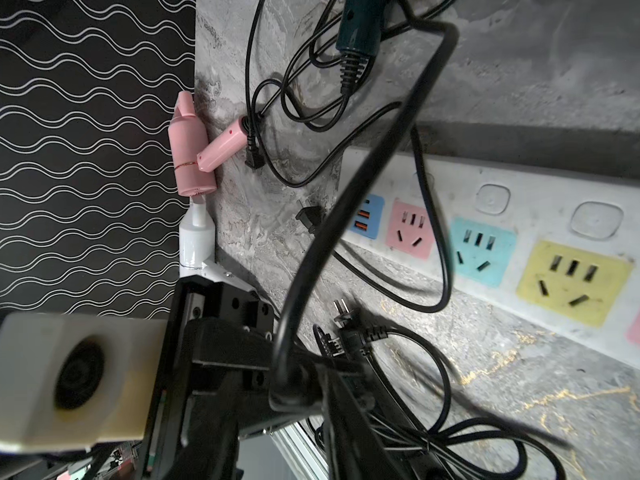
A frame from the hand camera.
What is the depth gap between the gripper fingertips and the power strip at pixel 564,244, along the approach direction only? About 0.061 meters
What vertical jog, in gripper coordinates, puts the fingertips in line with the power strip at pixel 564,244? Up: 0.022 meters
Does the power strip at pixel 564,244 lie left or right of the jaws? Right
